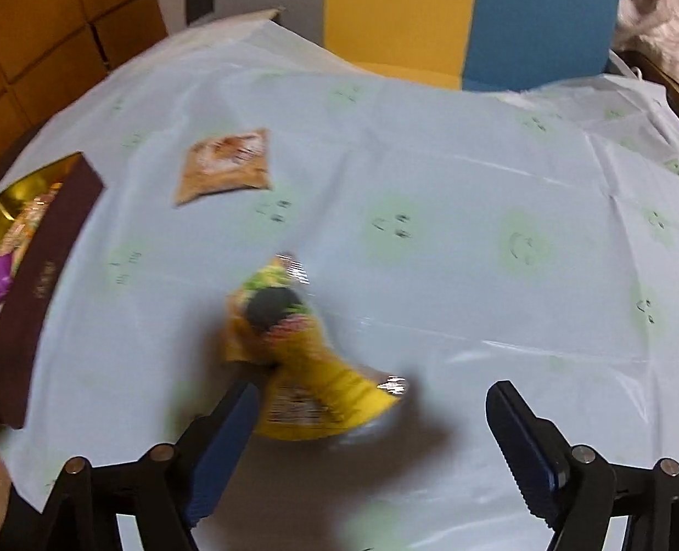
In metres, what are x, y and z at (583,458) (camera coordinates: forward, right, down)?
(0.058, 0.060, 0.045)

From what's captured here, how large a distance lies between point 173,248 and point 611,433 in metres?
0.34

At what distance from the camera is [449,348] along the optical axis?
0.19m

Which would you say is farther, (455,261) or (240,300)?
(455,261)

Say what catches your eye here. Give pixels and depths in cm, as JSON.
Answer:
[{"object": "tan snack pack", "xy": [226, 165], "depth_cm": 25.6}, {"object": "yellow snack bag", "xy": [303, 368], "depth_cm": 15.9}]

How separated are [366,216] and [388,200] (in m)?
0.02

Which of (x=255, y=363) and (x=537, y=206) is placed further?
(x=537, y=206)

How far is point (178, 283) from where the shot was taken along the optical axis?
0.742ft

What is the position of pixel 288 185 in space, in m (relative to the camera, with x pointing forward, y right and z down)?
(0.269, -0.043, -0.074)

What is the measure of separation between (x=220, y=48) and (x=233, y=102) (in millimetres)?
253

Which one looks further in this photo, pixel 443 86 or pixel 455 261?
pixel 443 86

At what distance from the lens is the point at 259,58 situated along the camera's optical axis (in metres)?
0.47

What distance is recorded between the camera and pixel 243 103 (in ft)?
1.14

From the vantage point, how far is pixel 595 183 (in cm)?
25.7

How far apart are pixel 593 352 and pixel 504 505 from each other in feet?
0.39

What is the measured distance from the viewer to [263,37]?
0.58m

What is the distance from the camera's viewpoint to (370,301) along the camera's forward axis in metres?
0.21

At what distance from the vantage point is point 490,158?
27.6cm
